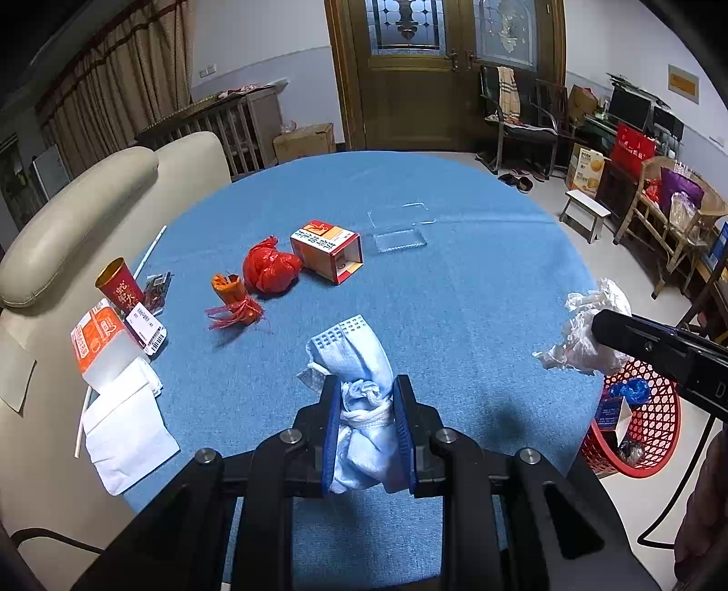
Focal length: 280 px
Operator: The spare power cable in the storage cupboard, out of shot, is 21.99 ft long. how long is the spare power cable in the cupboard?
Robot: 21.99 ft
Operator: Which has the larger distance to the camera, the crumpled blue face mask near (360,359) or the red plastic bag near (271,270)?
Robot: the red plastic bag
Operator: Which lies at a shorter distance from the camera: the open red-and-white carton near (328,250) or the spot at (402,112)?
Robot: the open red-and-white carton near (328,250)
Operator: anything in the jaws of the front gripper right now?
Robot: a bundled-up light blue face mask
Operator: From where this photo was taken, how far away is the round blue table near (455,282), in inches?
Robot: 12.7 inches
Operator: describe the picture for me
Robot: A gripper holds a crumpled face mask over a blue-covered table scattered with packaging and litter, while another gripper on the right holds a white wad near a red basket in a lived-in room.
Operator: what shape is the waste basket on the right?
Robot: It's round, with an open top.
